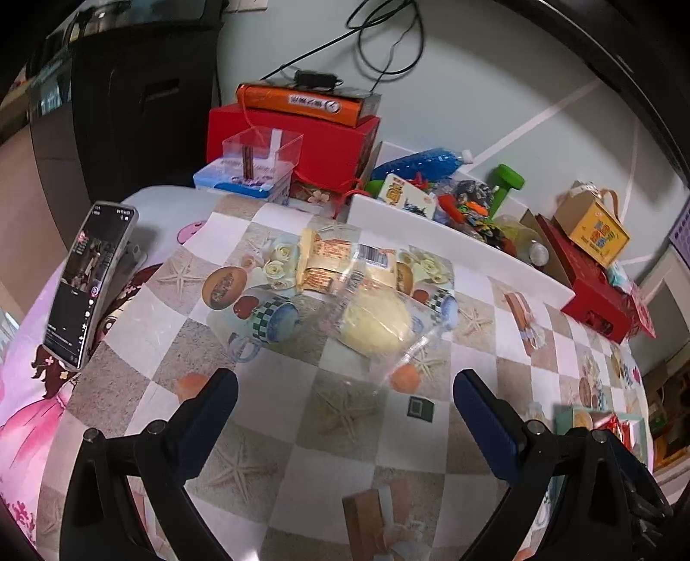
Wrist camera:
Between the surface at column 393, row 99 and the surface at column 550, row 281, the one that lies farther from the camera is the surface at column 393, row 99.
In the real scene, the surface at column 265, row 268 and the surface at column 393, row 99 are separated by 48.5 cm, point to point.
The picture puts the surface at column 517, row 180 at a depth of 44.8 cm.
